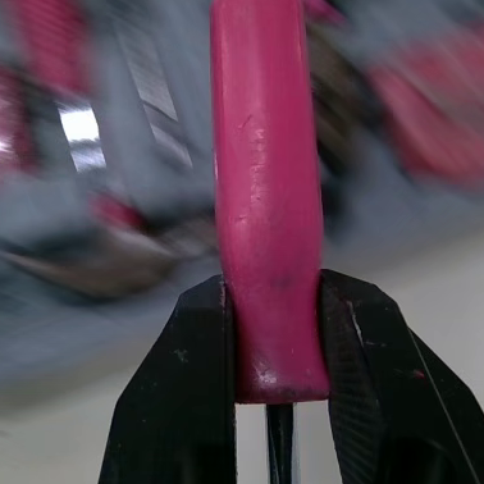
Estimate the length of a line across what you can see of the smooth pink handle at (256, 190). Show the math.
Physical size ≈ 2.0 cm
Edge pixels: (216, 193), (319, 186)
Size in pixels = √((319 − 216)² + (193 − 186)²) = 103 px
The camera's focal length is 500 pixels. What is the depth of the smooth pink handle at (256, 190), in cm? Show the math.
Depth = focal length × physical size / size in pixels = 500 × 2.0 / 103 = 9.7 cm
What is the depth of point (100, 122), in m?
0.181
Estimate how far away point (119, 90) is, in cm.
18.5
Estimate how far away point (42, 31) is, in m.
0.181
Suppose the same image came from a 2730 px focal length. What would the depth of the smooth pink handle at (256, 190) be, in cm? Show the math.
Depth = focal length × physical size / size in pixels = 2730 × 2.0 / 103 = 53.0 cm
